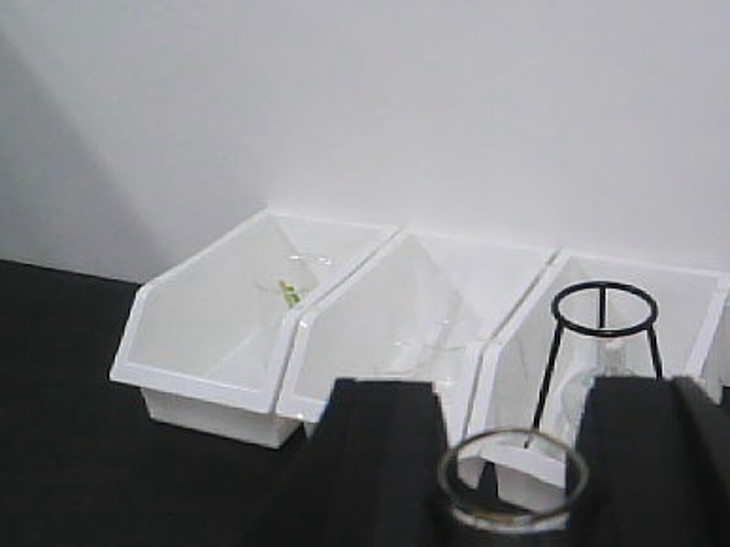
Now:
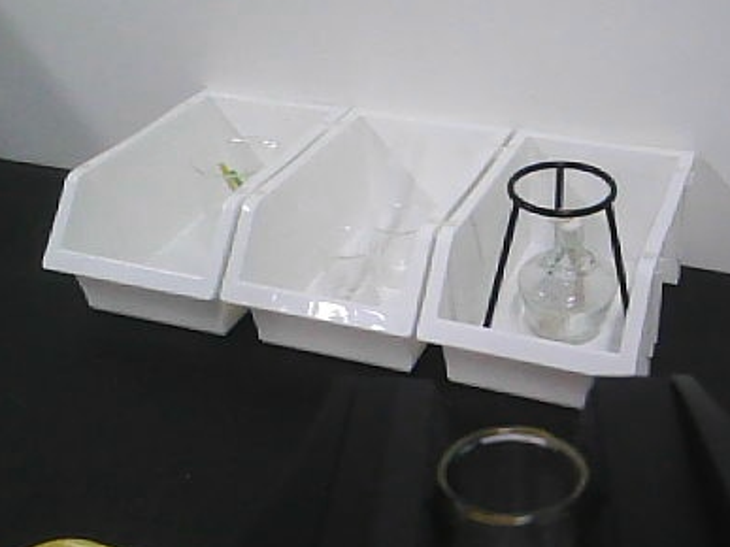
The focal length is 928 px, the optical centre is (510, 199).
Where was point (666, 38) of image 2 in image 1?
[703, 166]
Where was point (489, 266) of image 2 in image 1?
[534, 384]
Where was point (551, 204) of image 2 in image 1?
[594, 324]
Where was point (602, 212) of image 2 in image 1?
[644, 332]
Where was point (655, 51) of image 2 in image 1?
[693, 178]
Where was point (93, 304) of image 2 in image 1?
[154, 416]
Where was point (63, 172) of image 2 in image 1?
[132, 286]
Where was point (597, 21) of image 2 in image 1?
[637, 149]
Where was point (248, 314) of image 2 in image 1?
[300, 427]
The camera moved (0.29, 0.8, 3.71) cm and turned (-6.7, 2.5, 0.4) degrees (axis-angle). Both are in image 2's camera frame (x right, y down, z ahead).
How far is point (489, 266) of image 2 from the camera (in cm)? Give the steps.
Same point in image 1: (534, 384)
Lens distortion: small
Without the rotation = (534, 384) rotated by (6.7, -2.5, -0.4) degrees = (494, 273)
Parallax in y = 273 − 266 = 7 px, too small to triangulate
Depth by eye ≈ 71.0 cm
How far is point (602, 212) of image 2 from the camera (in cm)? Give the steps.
Same point in image 1: (644, 332)
Lens distortion: small
Without the rotation = (644, 332) rotated by (6.7, -2.5, -0.4) degrees = (602, 221)
Parallax in y = 221 − 212 = 9 px, too small to triangulate
Depth by eye ≈ 68.1 cm
